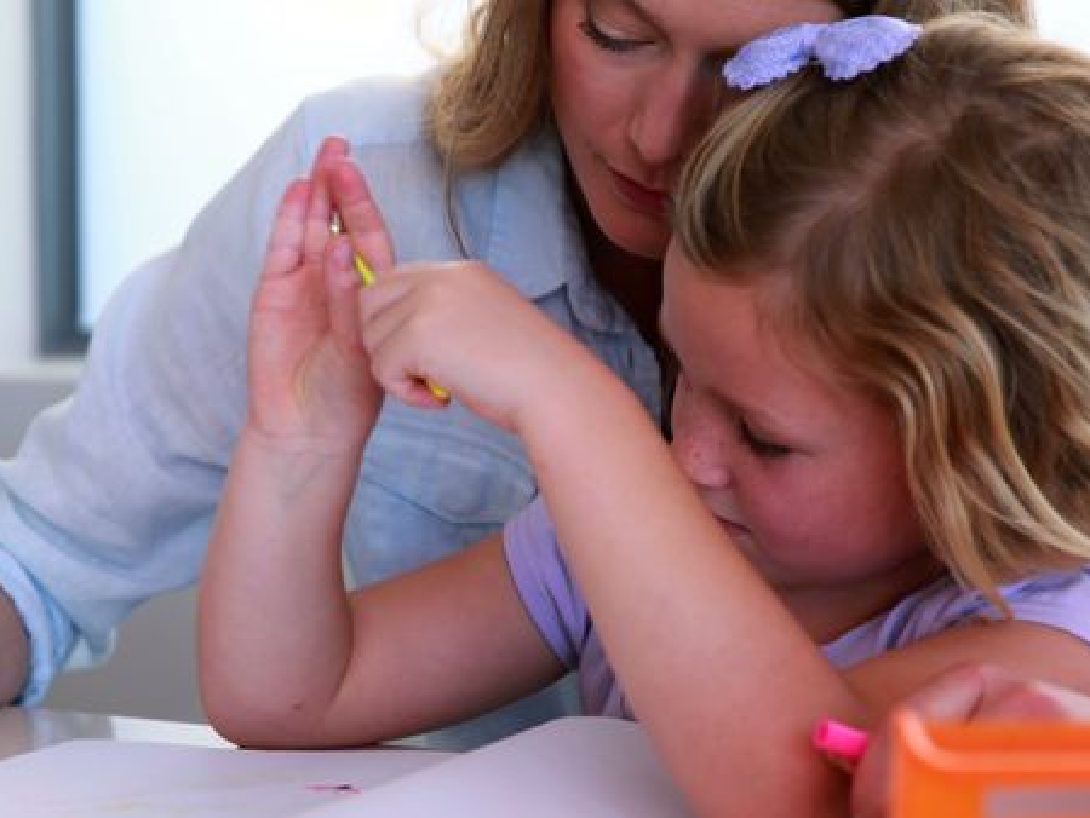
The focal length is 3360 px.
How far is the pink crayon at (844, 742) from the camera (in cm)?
118.9
